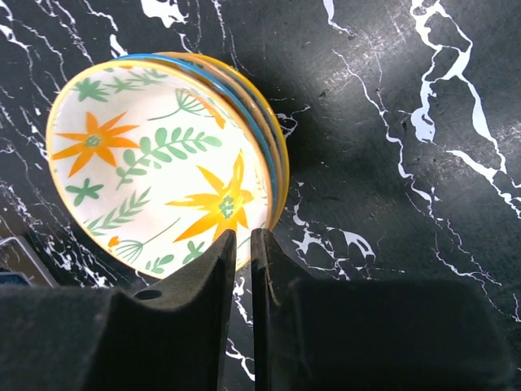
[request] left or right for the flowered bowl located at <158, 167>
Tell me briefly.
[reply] Easy: left.
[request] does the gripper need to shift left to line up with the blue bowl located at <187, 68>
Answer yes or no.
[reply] yes
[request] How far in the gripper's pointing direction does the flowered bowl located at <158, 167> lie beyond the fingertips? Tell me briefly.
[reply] 6.4 centimetres ahead.
